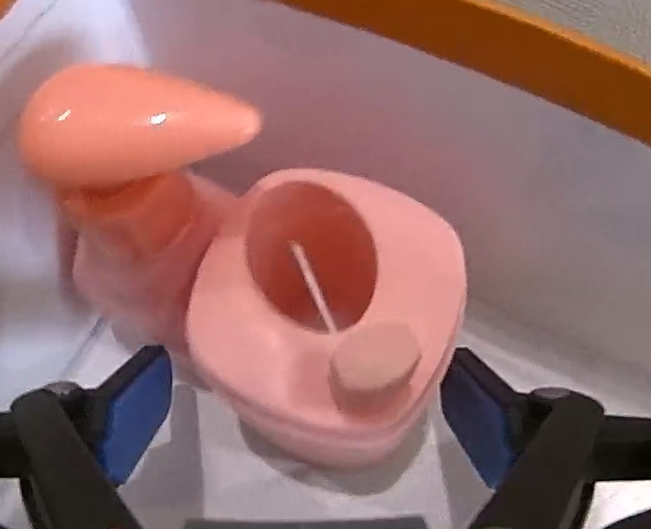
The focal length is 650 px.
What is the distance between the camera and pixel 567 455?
7.8 centimetres

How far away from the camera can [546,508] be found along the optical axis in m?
0.07

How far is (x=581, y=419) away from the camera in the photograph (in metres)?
0.09

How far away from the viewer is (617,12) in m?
0.16

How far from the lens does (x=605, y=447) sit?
0.273ft

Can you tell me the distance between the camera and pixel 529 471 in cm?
7.4

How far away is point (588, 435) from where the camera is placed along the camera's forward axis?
3.29 inches
